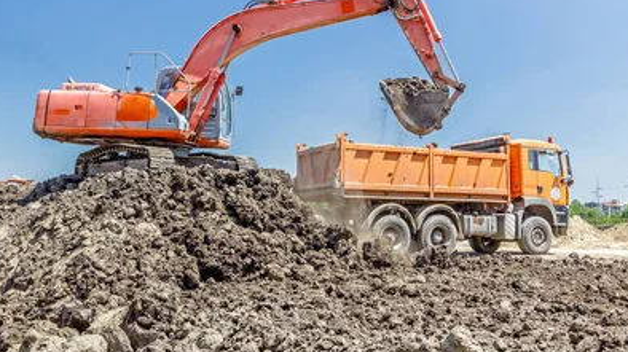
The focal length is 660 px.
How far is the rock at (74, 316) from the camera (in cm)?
600.8
